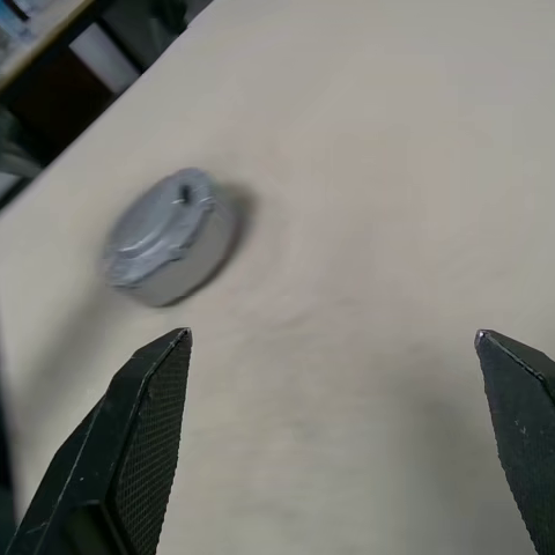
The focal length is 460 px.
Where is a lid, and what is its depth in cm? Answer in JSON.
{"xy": [155, 231], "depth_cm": 26.3}
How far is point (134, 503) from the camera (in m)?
0.066
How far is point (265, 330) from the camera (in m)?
0.218
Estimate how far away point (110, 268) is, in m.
0.278
